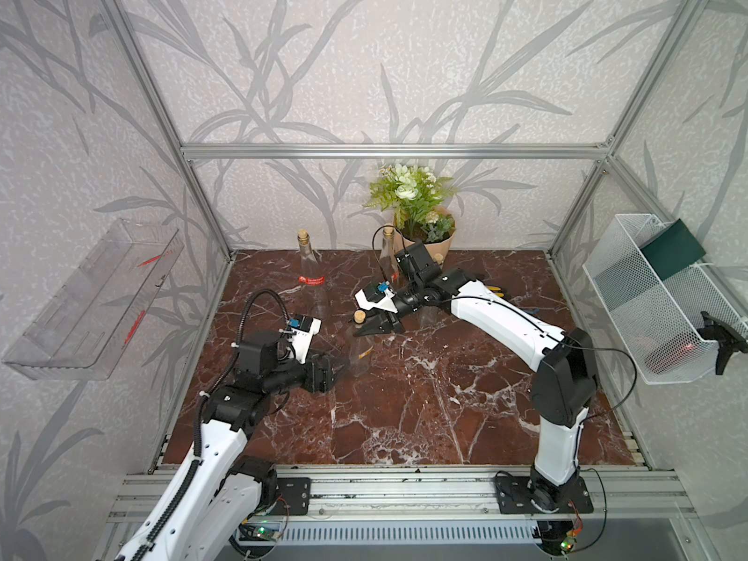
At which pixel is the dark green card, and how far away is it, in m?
(670, 252), 0.742 m
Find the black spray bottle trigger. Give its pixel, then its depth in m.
(730, 340), 0.552 m
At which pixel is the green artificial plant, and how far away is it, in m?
(416, 196), 0.960 m
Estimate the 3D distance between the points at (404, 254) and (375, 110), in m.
0.457
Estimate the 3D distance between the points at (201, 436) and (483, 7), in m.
0.970
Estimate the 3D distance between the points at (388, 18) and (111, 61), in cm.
60.4
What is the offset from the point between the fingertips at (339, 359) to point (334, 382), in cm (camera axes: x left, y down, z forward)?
0.2, 2.9, -7.4
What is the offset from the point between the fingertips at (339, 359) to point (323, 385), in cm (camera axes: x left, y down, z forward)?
2.2, 3.1, -9.0
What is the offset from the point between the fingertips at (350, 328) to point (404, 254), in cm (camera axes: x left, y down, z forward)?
-11.1, -15.3, -5.2
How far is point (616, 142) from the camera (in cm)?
92.9
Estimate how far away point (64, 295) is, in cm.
62.9
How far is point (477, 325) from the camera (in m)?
0.594
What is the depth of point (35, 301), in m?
0.578
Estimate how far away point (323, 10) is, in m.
0.737
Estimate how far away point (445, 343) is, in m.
0.997
